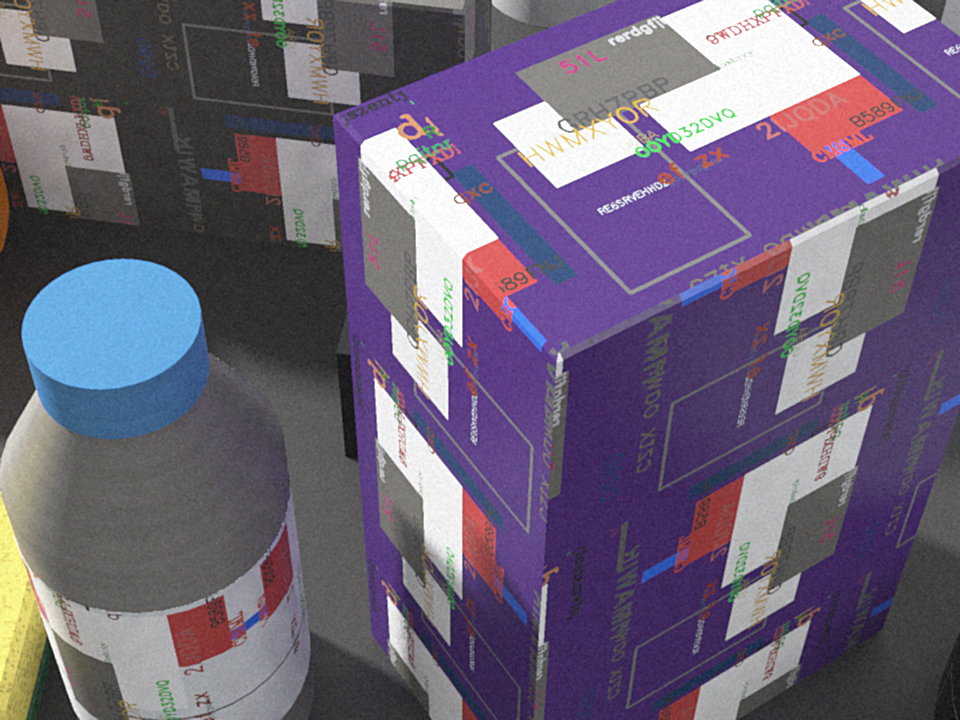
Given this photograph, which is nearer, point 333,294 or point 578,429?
point 578,429

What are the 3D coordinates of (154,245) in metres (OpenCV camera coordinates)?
(-0.091, -0.032, 0.467)

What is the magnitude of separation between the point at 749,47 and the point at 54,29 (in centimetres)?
21.2

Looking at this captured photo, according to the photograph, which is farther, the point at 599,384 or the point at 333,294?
the point at 333,294

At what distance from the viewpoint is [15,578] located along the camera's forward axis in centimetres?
36.4

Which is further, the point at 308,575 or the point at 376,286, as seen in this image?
the point at 308,575

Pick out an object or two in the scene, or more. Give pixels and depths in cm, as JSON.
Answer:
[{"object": "bottle", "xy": [155, 508], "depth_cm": 29.0}]

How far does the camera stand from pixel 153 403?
0.279 m

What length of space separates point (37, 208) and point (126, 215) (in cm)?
2.7

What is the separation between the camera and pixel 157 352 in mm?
278

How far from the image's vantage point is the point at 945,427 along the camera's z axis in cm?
32.7

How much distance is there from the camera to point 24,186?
1.533 feet

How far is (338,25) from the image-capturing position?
406 millimetres

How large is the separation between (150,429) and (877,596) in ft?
0.564

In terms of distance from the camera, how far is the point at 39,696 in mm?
370

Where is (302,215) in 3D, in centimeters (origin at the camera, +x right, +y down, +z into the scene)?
(-4.9, -4.0, 45.7)

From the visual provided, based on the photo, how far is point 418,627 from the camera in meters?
0.348

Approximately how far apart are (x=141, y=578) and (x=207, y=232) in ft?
0.624
